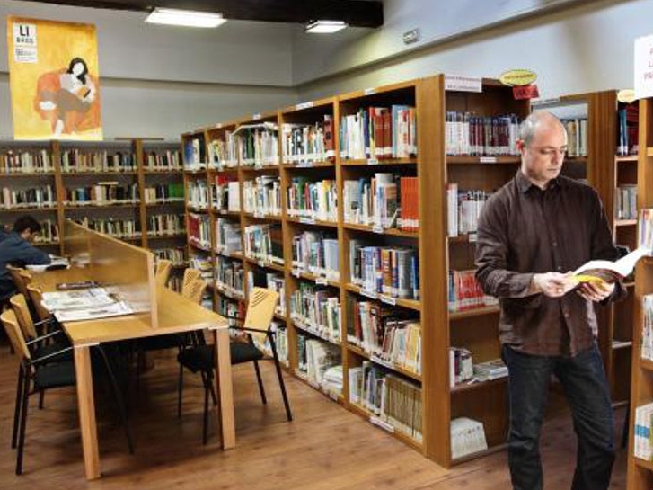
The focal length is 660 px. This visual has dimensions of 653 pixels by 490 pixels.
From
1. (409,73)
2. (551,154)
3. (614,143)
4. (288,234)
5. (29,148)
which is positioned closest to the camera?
(551,154)

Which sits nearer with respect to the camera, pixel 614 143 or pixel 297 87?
pixel 614 143

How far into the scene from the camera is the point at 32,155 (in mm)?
8622

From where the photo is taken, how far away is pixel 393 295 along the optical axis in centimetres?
415

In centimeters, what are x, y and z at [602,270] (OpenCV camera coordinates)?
(105, 10, 245)

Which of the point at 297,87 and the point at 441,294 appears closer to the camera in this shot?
the point at 441,294

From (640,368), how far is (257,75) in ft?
26.6

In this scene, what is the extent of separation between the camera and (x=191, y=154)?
857 cm

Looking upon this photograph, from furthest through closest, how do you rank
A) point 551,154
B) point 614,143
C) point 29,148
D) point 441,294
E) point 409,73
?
point 29,148 → point 409,73 → point 614,143 → point 441,294 → point 551,154

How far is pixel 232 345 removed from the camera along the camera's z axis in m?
4.61

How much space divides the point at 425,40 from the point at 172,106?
4149mm

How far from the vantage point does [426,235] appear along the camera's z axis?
3.74m

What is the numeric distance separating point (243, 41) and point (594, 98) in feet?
20.7

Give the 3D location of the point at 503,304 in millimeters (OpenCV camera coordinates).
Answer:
(759, 254, 2774)

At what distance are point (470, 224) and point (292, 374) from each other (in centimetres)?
255

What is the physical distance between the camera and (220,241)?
7530 mm

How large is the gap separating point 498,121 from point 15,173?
6651 millimetres

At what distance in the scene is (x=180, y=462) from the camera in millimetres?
4043

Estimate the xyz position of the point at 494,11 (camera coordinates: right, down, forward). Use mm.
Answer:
(1468, -2032, 5711)

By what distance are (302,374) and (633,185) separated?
9.89 feet

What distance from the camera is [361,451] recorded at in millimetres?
4038

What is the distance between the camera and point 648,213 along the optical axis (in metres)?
2.50

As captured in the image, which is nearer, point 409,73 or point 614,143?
point 614,143
